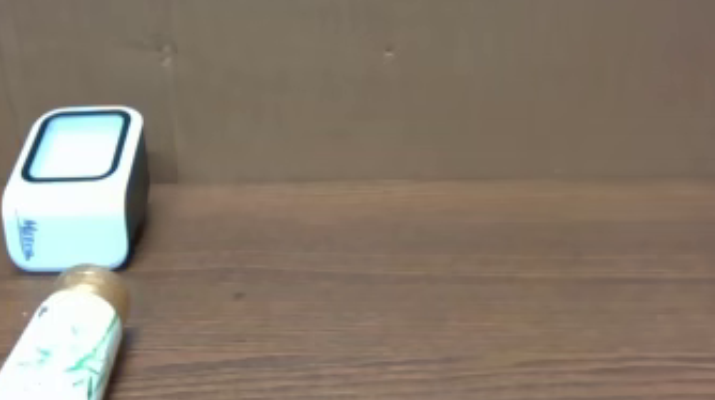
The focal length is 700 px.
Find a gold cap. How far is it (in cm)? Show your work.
Location: (93, 279)
Edge pixels: (65, 272), (129, 302)
Size in the image = √((129 - 65)² + (302 - 272)²) = 71 px
Physical size ≈ 4.5 cm
Distance = focal length · physical size / size in the image = 700 · 4.5 / 71 = 44.4 cm
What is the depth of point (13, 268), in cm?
52.5
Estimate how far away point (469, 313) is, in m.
0.444
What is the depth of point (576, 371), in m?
0.389
